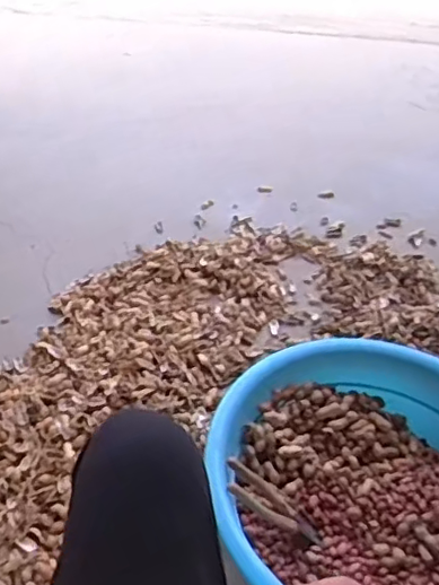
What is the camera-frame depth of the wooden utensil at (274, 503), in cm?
88.7
